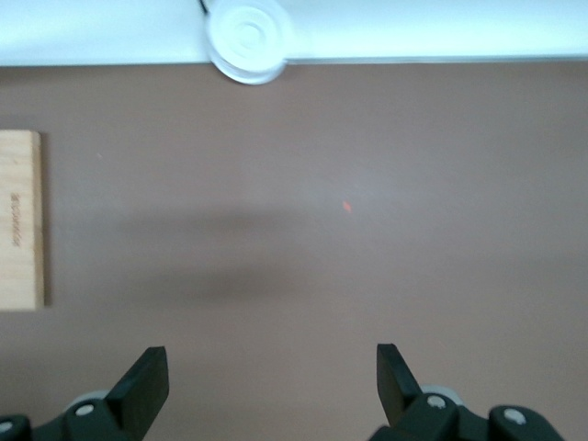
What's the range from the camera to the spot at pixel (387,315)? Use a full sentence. Relative to the camera, the spot at pixel (387,315) sits at a depth of 0.483 metres.
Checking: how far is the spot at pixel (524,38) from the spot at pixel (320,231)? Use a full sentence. The actual distance between the spot at pixel (524,38) and the spot at pixel (320,231) is close to 0.378 metres.
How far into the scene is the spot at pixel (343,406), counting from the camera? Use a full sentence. By my estimate, the spot at pixel (343,406) is 0.485 metres from the camera.
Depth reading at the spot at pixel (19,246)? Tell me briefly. The depth of the spot at pixel (19,246) is 0.463 metres.
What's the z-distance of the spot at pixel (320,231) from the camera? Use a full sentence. The scene depth at the spot at pixel (320,231) is 0.480 metres.
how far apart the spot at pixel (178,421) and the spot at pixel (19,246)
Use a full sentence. The estimated distance from the spot at pixel (19,246) to the spot at pixel (178,421) is 0.316 metres.
